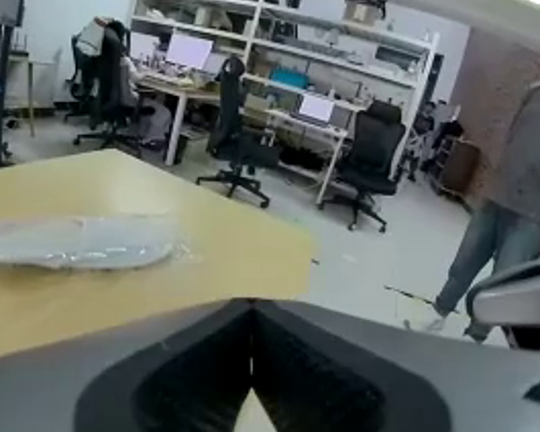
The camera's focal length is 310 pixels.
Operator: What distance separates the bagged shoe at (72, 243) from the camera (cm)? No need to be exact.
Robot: 37 centimetres
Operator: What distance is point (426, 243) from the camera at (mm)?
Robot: 2942 millimetres
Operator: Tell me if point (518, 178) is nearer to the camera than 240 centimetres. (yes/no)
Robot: yes
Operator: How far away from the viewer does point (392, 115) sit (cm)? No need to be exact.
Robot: 281 centimetres
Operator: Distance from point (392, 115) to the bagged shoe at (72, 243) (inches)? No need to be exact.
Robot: 119 inches
